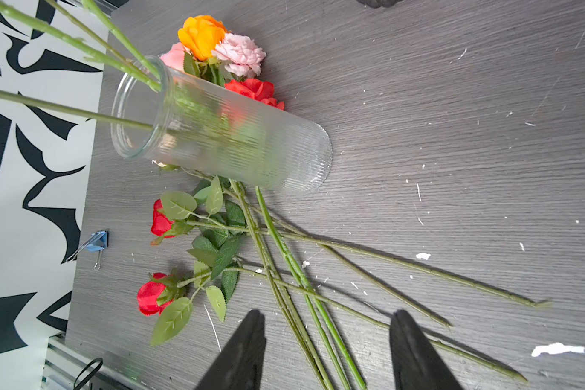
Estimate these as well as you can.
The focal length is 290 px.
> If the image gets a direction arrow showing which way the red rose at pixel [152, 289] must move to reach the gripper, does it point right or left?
right
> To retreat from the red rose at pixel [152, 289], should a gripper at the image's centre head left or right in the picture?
right
